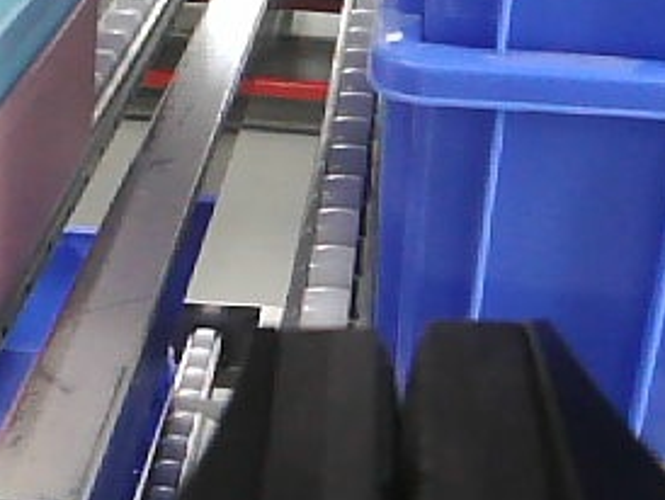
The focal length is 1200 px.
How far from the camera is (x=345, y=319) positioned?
21.47 inches

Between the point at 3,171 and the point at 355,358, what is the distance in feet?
1.34

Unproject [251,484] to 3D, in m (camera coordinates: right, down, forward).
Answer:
(-0.006, 0.017, 0.095)

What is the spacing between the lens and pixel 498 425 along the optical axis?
0.322ft

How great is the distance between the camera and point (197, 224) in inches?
22.81

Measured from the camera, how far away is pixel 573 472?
9.2 cm

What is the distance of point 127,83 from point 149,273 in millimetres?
263

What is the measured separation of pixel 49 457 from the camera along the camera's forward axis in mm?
450

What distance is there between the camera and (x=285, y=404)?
104 mm

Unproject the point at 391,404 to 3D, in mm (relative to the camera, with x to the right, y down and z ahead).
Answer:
(5, 13, 104)

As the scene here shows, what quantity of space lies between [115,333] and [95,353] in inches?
0.45

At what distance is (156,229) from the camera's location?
0.55 m

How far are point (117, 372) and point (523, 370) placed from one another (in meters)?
0.39

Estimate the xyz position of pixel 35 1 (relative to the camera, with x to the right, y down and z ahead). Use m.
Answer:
(-0.127, -0.106, 0.510)

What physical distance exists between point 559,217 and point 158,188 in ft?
0.74

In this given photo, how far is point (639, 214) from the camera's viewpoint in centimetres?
41.7

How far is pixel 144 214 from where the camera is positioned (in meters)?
0.57
